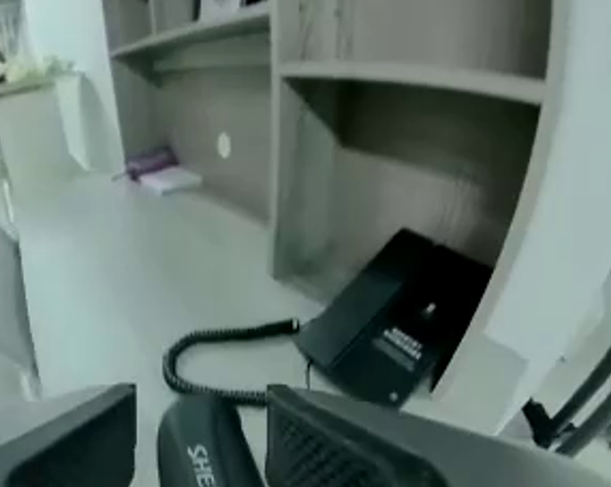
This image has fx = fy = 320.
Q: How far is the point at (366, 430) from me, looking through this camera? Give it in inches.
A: 3.0in
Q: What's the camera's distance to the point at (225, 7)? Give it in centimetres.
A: 44.9cm
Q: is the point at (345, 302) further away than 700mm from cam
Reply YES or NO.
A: NO
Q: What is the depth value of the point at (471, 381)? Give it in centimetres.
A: 32.7cm
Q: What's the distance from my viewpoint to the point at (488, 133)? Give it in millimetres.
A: 326mm
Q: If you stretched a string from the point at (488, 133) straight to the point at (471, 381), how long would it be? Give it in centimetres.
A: 24.8cm
